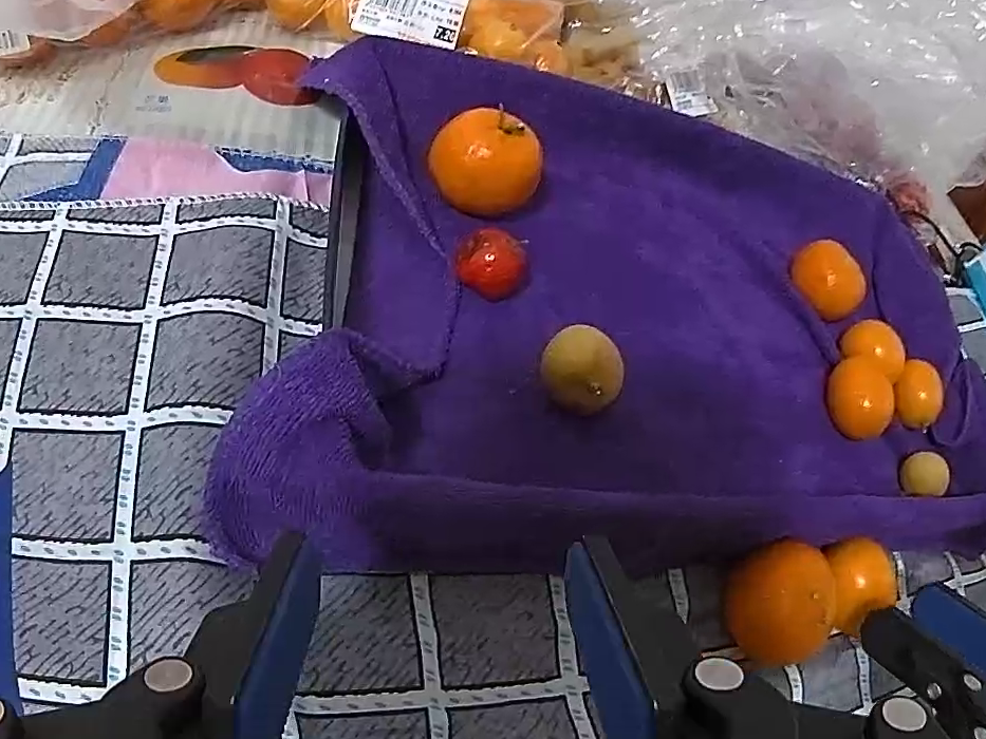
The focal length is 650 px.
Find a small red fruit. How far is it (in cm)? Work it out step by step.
Location: (491, 265)
Endpoints: (462, 243), (522, 282)
Apparent size = sqrt((522 - 462)^2 + (282 - 243)^2) = 72 px
True size: about 2.5 cm
Depth = focal length * true size / apparent size = 650 * 2.5 / 72 = 22.6 cm
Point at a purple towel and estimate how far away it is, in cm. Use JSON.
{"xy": [409, 436], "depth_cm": 19.1}
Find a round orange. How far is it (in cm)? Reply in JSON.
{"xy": [779, 593], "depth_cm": 17.0}
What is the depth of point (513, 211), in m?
0.26
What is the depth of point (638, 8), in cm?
30.6
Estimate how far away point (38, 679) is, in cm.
12.6
